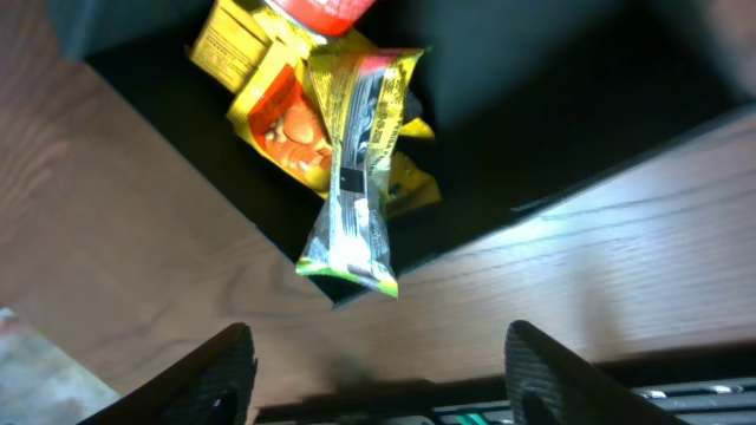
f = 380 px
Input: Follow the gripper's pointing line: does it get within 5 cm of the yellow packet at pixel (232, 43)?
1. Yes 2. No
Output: 2.
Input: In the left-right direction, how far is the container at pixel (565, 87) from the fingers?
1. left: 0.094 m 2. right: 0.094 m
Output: 2.
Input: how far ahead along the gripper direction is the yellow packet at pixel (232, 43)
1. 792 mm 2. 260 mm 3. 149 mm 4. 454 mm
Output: 3.
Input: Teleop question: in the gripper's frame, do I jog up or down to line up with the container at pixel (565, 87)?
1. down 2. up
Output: 2.
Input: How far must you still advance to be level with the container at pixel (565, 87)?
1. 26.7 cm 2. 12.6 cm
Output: 2.
